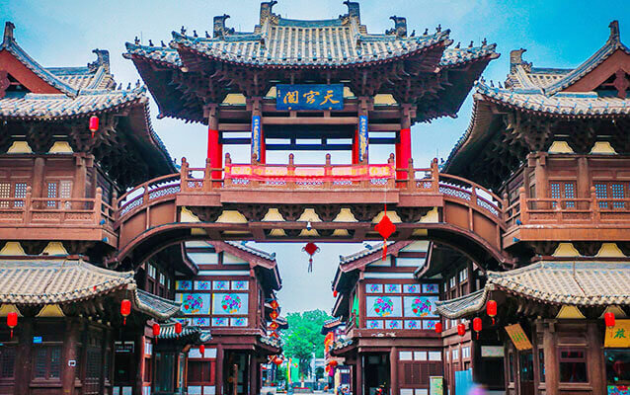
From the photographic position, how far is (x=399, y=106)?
70.2 ft

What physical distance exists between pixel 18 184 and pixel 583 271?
16.3 meters

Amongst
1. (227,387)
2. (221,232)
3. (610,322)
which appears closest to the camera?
(610,322)

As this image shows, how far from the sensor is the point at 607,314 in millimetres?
16688

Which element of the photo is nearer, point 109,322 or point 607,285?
point 607,285

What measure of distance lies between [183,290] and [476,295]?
15183 millimetres

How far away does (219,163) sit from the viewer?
21.4 metres

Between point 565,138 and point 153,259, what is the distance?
52.6 ft

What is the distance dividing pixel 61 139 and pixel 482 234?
1279cm

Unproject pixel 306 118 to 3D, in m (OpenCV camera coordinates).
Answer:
(-0.27, -2.50, 21.12)

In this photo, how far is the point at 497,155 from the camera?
2156 cm

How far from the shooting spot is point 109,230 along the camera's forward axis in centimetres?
1927

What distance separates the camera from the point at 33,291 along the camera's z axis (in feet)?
56.6

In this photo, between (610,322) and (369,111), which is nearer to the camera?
(610,322)

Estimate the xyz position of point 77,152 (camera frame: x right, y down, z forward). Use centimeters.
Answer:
(-686, -130, 1914)

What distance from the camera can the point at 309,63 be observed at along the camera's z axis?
2017 centimetres

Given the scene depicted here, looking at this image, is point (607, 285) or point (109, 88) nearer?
point (607, 285)

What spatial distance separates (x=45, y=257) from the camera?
1892 cm

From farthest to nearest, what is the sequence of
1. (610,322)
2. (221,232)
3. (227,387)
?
(227,387), (221,232), (610,322)

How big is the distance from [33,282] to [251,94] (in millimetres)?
8496

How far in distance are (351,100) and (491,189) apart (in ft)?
21.1

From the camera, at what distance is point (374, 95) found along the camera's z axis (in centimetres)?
2128

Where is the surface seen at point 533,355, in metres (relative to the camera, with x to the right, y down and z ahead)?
(6.11, 4.43, 18.50)
